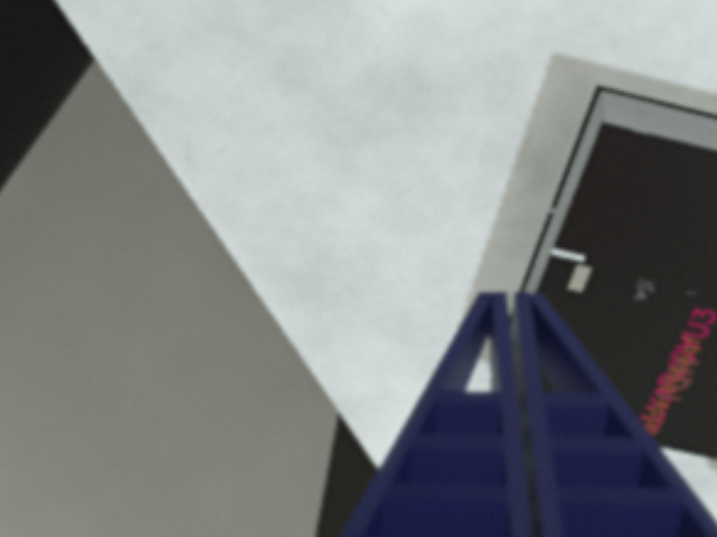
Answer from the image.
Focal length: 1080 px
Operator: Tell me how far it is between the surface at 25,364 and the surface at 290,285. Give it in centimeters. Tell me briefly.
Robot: Taking depth into account, the surface at 25,364 and the surface at 290,285 are 37.0 centimeters apart.
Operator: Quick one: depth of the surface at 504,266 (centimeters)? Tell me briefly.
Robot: The distance between the lens and the surface at 504,266 is 46.6 centimeters.
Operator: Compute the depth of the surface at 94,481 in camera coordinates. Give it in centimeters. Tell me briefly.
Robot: In camera coordinates, the surface at 94,481 has a depth of 81.9 centimeters.
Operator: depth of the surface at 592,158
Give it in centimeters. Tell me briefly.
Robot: The surface at 592,158 appears at a camera distance of 39.4 centimeters.
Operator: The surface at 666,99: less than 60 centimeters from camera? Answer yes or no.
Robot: Yes.
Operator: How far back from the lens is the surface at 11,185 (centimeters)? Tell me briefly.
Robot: The estimated depth of the surface at 11,185 from the camera is 83.2 centimeters.
